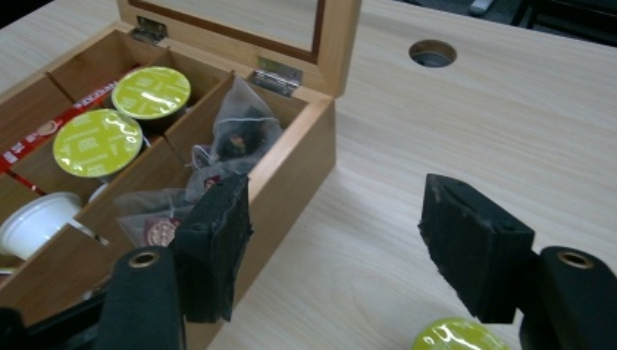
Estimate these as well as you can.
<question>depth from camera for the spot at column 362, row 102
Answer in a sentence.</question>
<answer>Relative to the camera, the spot at column 362, row 102 sits at a depth of 31.1cm.</answer>
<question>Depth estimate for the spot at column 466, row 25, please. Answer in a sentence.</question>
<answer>The camera's distance to the spot at column 466, row 25 comes out to 36.8cm.</answer>
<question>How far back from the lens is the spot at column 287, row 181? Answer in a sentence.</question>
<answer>Seen from the camera, the spot at column 287, row 181 lies at a depth of 20.1cm.</answer>
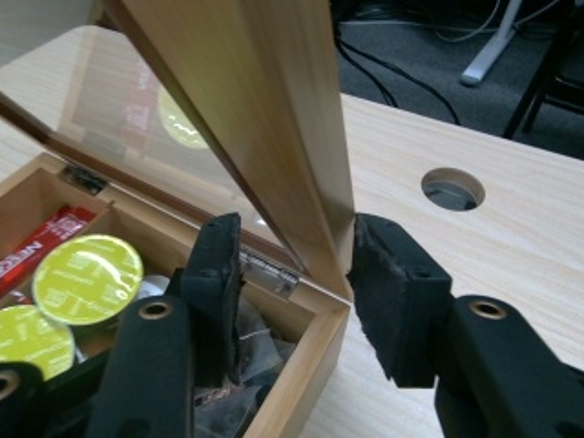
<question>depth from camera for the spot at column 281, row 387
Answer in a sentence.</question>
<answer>Relative to the camera, the spot at column 281, row 387 sits at a depth of 16.3cm.</answer>
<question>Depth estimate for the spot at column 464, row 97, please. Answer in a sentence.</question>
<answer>The camera's distance to the spot at column 464, row 97 comes out to 151.2cm.</answer>
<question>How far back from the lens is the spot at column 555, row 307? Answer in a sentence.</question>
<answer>Seen from the camera, the spot at column 555, row 307 lies at a depth of 27.0cm.</answer>
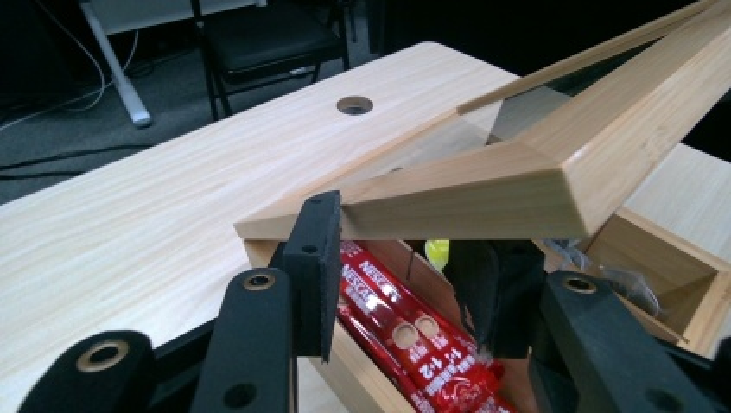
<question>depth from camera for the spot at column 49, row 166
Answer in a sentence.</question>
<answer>Relative to the camera, the spot at column 49, row 166 sits at a depth of 138.3cm.</answer>
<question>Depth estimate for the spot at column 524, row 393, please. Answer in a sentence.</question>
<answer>The camera's distance to the spot at column 524, row 393 comes out to 21.1cm.</answer>
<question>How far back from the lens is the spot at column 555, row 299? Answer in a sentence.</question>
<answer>Seen from the camera, the spot at column 555, row 299 lies at a depth of 6.7cm.</answer>
